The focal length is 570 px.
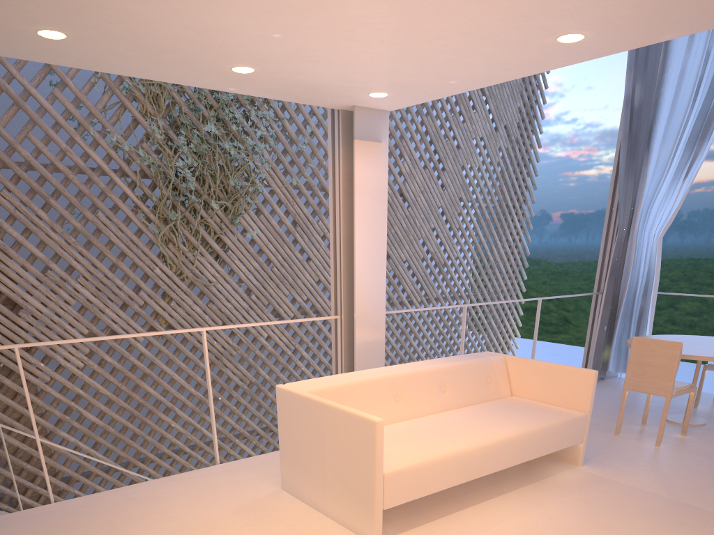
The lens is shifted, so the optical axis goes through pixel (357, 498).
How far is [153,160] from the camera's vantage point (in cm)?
288

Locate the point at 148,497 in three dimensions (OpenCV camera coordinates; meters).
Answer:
(-0.67, 0.00, 1.84)

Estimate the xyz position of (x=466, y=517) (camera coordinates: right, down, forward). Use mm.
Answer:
(324, 59, 1704)

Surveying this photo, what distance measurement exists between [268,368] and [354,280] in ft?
11.1

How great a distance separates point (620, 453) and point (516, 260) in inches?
155

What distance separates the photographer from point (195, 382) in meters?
4.99

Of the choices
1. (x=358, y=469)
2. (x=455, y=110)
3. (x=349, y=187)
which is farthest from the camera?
(x=455, y=110)

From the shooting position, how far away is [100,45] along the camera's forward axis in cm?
132

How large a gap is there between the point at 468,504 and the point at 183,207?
2.48 meters

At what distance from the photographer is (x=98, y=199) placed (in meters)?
2.86

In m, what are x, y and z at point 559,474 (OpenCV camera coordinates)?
(0.72, -0.08, 2.03)

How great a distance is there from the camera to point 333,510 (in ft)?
5.51

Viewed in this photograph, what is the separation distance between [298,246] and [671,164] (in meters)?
3.16

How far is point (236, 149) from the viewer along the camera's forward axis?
3139mm

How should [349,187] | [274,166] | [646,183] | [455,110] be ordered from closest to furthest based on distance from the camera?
[349,187] < [646,183] < [274,166] < [455,110]

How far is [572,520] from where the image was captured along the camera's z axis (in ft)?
5.53

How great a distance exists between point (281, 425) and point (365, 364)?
625 mm

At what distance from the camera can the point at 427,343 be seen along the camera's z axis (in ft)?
16.4

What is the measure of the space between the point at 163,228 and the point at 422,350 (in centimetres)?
249

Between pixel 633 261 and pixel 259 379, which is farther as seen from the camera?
pixel 259 379

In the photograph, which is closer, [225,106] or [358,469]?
[358,469]

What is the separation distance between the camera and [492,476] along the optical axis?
2.01 metres

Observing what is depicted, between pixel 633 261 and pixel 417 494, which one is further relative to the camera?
pixel 633 261
